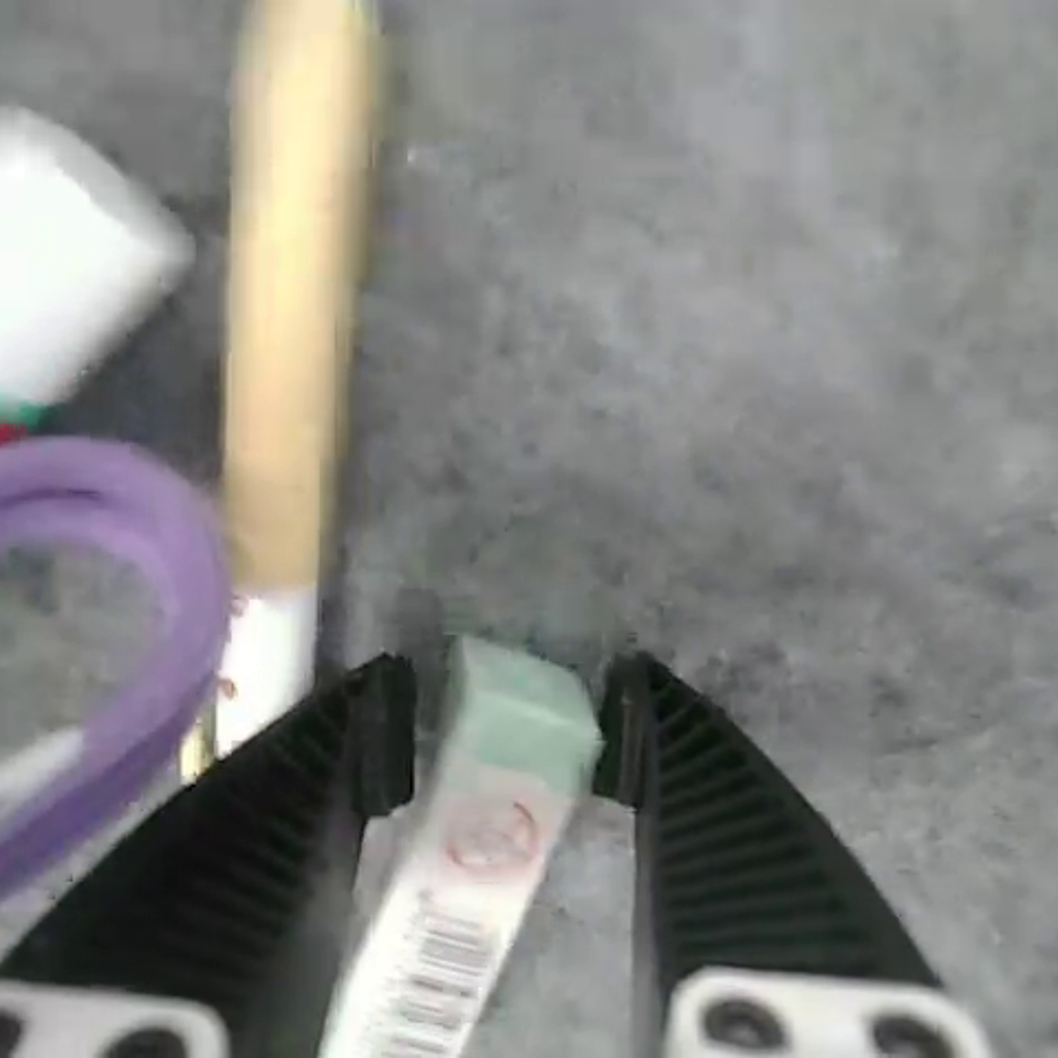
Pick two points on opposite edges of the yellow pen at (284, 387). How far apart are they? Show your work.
Physical size ≈ 1.3 cm
Endpoints: (224, 383), (345, 393)
Apparent size = √((345 − 224)² + (393 − 383)²) = 121 px
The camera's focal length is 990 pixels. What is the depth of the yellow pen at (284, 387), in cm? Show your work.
Distance from the camera = focal length × physical size / apparent size = 990 × 1.3 / 121 = 10.6 cm
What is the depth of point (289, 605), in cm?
11.6
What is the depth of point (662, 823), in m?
0.098
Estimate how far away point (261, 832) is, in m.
0.097
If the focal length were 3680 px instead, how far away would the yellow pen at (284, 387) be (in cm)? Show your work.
Distance from the camera = focal length × physical size / apparent size = 3680 × 1.3 / 121 = 39.5 cm
